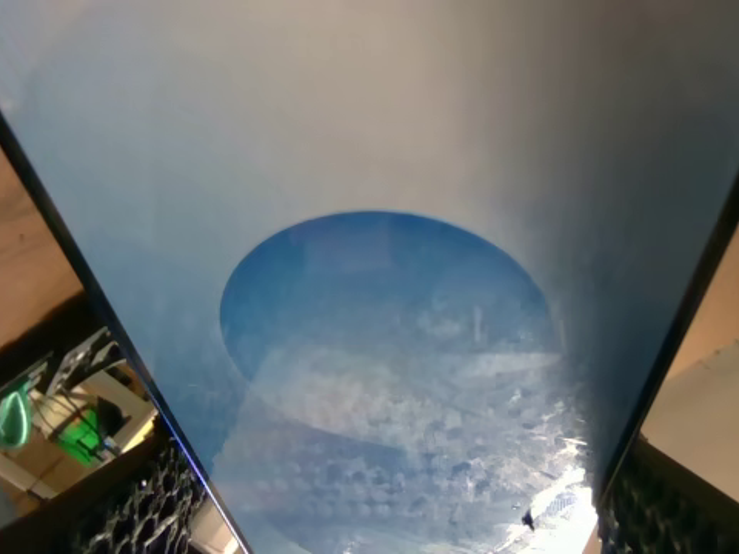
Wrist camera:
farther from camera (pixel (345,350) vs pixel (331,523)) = pixel (331,523)
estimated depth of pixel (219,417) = 8.1 cm
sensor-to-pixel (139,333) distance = 7.4 cm
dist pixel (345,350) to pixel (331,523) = 4.0 cm
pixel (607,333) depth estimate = 6.3 cm
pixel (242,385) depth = 7.7 cm
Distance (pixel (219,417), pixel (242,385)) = 0.9 cm
